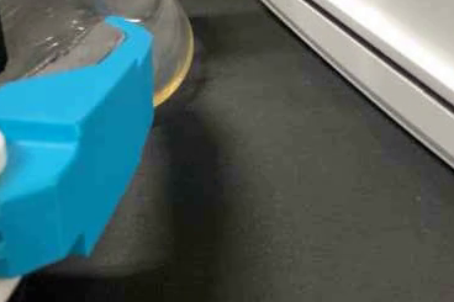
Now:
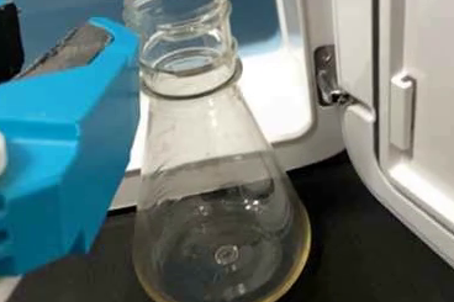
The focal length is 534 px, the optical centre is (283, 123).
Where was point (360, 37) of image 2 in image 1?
out of view
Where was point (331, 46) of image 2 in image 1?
out of view
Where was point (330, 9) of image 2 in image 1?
out of view
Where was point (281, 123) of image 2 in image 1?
out of view
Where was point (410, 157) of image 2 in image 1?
out of view
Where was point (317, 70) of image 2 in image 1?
out of view
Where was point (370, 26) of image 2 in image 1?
out of view
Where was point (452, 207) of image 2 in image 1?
out of view
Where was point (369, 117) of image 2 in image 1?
out of view
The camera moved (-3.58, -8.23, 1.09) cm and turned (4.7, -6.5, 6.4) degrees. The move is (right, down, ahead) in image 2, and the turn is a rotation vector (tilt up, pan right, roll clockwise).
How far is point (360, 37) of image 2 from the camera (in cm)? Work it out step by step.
In image 1: out of view, so can't triangulate
Depth ≈ 22.1 cm
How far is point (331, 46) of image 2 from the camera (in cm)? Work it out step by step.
In image 1: out of view, so can't triangulate
Depth ≈ 24.7 cm
